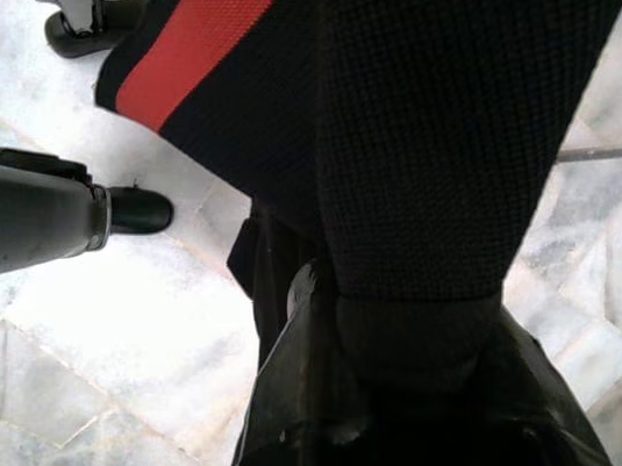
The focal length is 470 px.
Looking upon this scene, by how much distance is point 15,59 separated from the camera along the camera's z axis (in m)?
0.657

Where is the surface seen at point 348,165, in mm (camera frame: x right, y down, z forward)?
(5, -8, 58)

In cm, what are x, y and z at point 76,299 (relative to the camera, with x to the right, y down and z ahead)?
(-35.0, 9.8, 70.0)

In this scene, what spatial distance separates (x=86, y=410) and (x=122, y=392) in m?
0.061

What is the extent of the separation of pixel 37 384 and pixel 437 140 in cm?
82.1

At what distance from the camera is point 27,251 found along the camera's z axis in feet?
0.890

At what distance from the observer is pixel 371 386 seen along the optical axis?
0.063m

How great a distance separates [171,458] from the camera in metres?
0.757

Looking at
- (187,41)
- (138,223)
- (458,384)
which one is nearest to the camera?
(458,384)

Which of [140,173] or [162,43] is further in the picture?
[140,173]

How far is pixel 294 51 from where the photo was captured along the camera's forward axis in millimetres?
79

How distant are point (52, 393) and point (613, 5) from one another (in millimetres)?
835

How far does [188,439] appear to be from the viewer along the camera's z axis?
2.483ft

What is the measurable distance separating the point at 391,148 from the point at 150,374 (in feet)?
2.495

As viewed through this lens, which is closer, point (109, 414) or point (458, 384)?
point (458, 384)

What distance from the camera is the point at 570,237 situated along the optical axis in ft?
2.658

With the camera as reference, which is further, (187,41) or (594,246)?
(594,246)

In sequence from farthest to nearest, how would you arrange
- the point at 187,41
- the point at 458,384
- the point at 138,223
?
the point at 138,223, the point at 187,41, the point at 458,384

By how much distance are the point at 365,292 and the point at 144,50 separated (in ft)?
0.248

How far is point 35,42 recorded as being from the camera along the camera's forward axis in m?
0.657

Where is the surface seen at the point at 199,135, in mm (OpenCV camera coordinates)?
(-24, -21, 100)

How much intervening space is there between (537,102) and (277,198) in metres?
0.049

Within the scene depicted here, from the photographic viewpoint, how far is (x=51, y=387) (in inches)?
28.14
